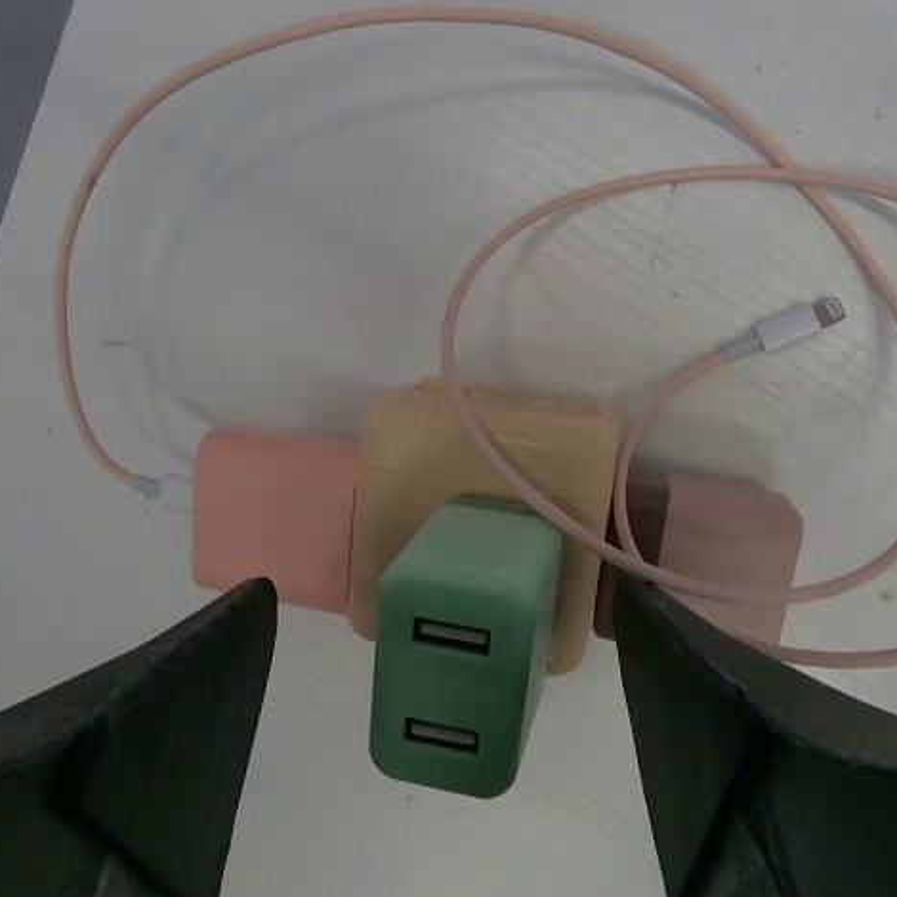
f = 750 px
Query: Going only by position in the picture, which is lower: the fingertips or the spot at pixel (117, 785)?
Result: The spot at pixel (117, 785).
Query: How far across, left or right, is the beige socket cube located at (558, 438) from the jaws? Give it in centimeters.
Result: 2.3 cm to the right.
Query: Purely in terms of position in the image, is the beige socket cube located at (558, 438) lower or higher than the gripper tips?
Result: Higher.
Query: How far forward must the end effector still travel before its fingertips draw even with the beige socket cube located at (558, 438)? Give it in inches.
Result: Around 1.1 in.
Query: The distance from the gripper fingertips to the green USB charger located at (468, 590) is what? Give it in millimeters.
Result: Around 34 mm.
